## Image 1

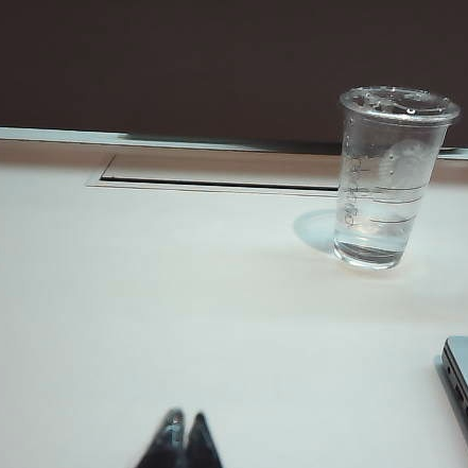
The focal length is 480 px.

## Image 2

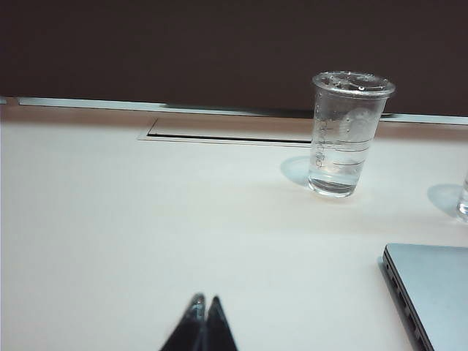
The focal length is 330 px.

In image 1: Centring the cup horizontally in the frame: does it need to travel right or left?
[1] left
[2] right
1
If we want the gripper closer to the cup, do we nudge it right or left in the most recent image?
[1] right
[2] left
1
